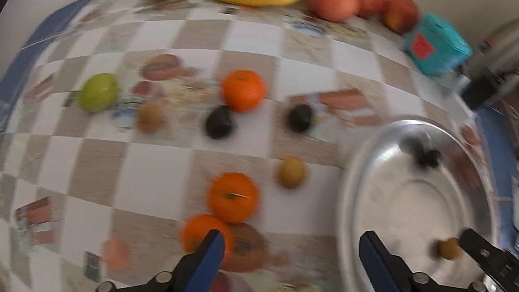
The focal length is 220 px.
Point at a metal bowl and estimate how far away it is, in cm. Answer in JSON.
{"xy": [415, 206], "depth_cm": 20.8}
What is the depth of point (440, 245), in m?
0.196
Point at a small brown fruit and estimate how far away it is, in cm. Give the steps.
Position in the image: (290, 175)
Edges: (284, 187), (299, 158)
Span in pixels = √((299 − 284)² + (187 − 158)²) = 33 px
True span ≈ 2.5 cm
Distance from the camera = focal length × true span / span in pixels = 220 × 2.5 / 33 = 16.7 cm
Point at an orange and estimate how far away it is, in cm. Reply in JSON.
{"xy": [242, 87], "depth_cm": 17.1}
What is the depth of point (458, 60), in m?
0.252
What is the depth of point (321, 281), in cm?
16.6
